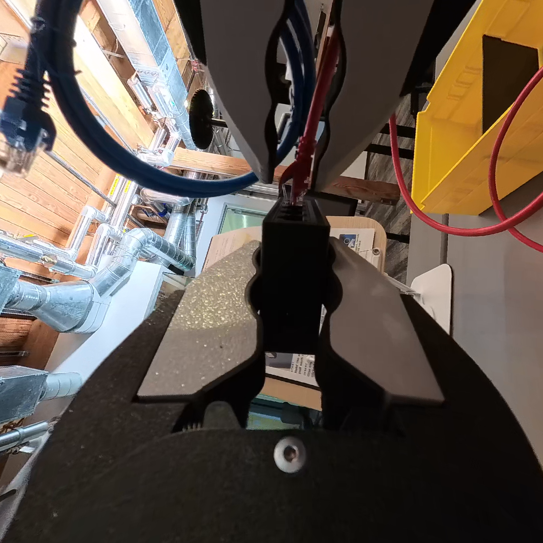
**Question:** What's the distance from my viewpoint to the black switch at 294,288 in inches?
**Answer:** 4

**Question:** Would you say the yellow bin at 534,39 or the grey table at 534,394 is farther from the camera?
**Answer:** yellow bin

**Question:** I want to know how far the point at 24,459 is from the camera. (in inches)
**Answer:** 105

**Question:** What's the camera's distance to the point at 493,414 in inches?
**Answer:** 2

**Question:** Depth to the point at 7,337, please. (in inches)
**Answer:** 108

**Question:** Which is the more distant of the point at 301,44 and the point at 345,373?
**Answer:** point at 301,44

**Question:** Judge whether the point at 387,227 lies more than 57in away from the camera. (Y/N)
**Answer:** Y

